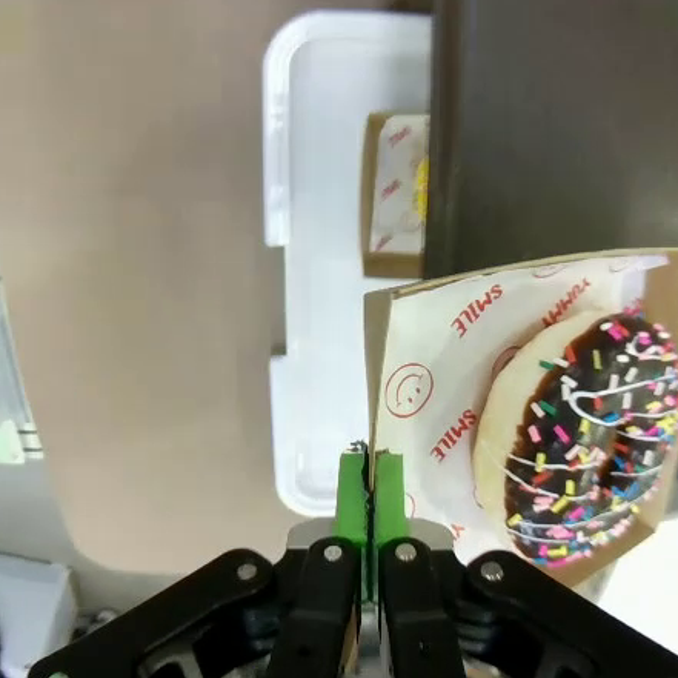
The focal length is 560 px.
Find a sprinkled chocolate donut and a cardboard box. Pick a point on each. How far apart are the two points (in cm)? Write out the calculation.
Sprinkled chocolate donut: at (581, 417), depth ≈ 16.4 cm
Cardboard box: at (391, 240), depth ≈ 46.2 cm
Gap across the image ≈ 11.2 cm
Depth gap = 46.2 - 16.4 = 29.8 cm
Total distance = √(gap across the image² + depth gap²) = √(11.2² + 29.8²) = 31.8 cm
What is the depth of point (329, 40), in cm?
38.2
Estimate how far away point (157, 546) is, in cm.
60.1
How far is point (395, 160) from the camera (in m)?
0.433
